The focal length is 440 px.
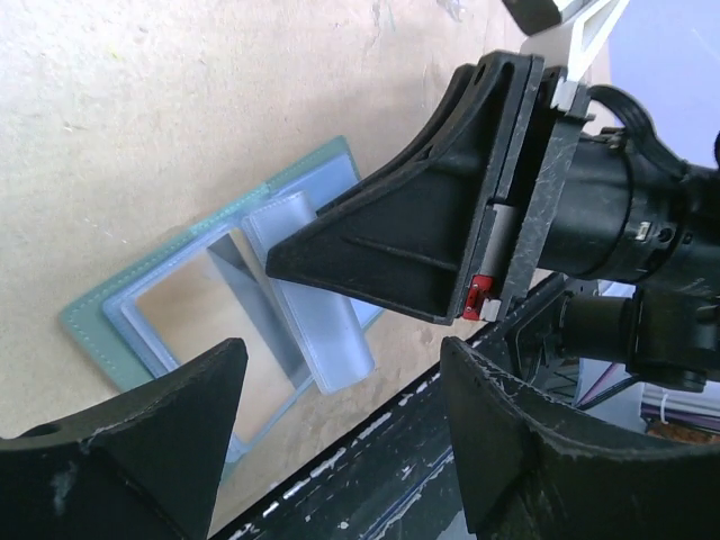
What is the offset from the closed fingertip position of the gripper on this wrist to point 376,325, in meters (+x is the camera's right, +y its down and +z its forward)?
(0.015, 0.007, 0.124)

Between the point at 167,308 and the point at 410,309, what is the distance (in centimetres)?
10.1

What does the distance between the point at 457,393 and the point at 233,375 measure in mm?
66

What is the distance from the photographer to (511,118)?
147 millimetres

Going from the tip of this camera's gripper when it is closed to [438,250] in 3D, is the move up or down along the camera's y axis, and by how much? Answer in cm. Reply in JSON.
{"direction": "up", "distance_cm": 3.4}

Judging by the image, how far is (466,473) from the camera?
11.2cm

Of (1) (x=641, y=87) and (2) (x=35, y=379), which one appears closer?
(2) (x=35, y=379)

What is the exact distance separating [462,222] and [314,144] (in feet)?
0.347

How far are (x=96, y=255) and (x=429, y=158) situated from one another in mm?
129

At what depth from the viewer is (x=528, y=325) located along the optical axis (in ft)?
1.283

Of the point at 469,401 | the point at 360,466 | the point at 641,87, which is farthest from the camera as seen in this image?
the point at 641,87

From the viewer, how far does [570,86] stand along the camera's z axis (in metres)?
0.137

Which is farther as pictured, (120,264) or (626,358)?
(626,358)

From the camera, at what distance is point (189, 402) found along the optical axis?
9.7 centimetres

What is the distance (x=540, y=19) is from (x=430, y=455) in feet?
0.874

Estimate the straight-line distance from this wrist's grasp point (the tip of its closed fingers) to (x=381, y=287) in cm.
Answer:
3.9

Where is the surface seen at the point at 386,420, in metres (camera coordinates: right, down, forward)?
(0.013, 0.092, 0.276)

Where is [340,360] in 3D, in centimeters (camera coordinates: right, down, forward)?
(-1.2, 4.1, 20.7)

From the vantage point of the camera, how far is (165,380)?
0.100 meters

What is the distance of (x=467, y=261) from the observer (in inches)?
6.42

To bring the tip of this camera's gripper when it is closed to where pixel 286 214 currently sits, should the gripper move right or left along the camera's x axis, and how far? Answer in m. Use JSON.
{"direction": "left", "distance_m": 0.027}

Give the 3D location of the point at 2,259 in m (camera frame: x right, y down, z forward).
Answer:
(-0.121, -0.005, 0.144)

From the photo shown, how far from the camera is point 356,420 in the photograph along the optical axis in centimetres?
26.2

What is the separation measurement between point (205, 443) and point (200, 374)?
0.018m

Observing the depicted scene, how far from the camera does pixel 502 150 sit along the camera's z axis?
14.9 cm

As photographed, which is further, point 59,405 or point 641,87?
point 641,87

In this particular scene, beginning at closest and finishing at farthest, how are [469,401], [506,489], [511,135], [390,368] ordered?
1. [506,489]
2. [469,401]
3. [511,135]
4. [390,368]
